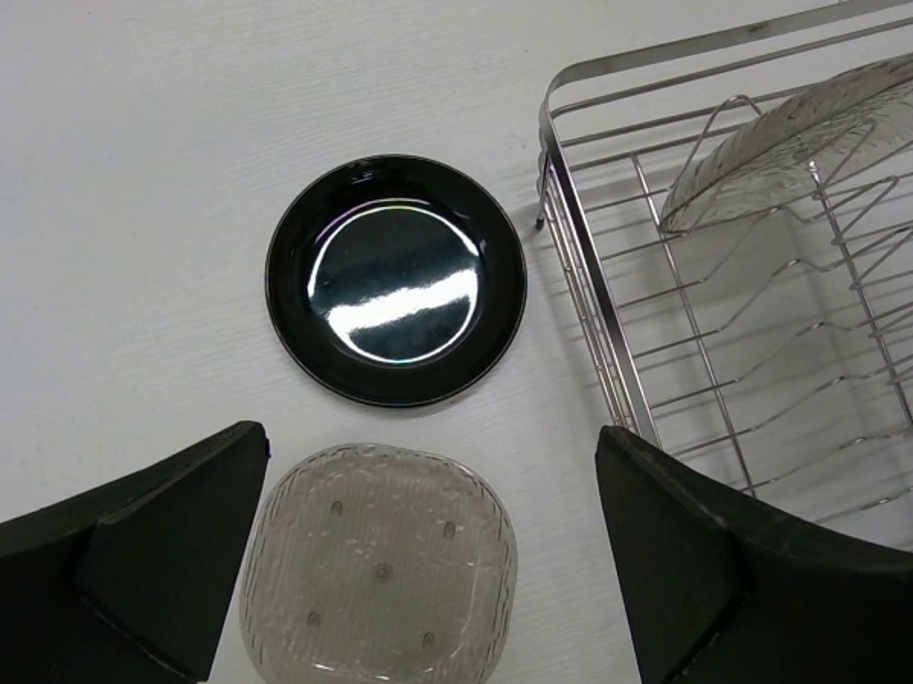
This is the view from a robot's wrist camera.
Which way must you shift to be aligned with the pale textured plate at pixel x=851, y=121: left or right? right
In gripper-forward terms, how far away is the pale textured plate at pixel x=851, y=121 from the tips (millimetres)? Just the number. 173
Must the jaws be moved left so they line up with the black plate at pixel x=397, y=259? yes
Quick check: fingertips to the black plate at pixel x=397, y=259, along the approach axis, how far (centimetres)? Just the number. 19.6
